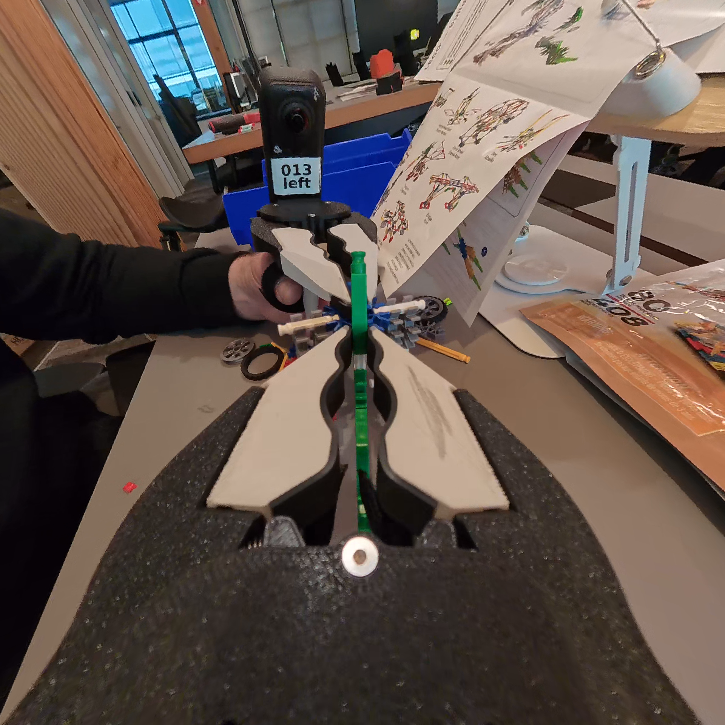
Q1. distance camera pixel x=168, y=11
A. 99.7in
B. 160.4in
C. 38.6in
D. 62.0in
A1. B. 160.4in

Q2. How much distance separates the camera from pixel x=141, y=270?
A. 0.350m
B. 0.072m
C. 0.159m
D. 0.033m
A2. A. 0.350m

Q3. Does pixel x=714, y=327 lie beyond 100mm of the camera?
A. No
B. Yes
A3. B. Yes

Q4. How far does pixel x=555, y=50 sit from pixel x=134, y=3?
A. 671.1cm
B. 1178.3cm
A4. A. 671.1cm

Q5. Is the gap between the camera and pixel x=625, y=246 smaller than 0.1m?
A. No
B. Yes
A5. A. No

